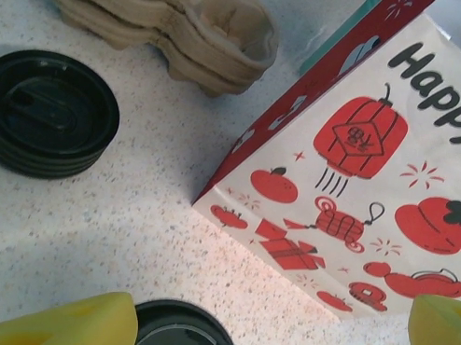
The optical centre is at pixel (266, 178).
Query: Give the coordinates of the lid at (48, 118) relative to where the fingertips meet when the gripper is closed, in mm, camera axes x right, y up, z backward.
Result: (-164, 79, -175)
